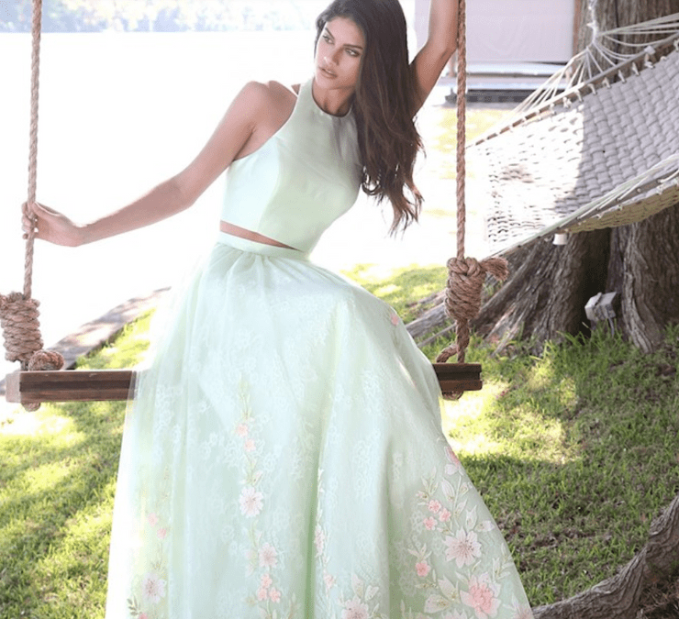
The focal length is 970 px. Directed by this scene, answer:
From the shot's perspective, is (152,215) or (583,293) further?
(583,293)

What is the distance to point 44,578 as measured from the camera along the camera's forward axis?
2365mm

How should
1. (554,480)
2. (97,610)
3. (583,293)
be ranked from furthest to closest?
(583,293)
(554,480)
(97,610)

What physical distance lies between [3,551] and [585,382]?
179cm

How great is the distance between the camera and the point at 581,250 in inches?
130

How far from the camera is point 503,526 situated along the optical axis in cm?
248

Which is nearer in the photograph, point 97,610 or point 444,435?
point 444,435

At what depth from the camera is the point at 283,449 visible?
4.78 feet

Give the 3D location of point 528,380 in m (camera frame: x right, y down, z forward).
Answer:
(0.62, 0.23, 3.22)

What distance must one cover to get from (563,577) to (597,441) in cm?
64

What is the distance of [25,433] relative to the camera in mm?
3271

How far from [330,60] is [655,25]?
1.52 meters

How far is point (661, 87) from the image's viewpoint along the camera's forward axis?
8.77ft

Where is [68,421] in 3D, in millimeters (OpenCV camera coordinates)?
(-942, 389, 3379)

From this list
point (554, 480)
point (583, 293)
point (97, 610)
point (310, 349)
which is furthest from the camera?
point (583, 293)

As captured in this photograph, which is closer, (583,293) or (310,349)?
(310,349)

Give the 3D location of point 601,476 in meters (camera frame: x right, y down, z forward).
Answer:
(0.71, 0.45, 2.63)

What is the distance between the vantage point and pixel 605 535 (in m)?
2.39

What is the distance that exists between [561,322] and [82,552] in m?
1.74

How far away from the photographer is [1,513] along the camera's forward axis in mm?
2707

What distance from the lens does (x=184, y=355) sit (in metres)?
1.56

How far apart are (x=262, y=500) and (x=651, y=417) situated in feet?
5.80

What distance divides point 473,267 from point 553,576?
3.02 ft
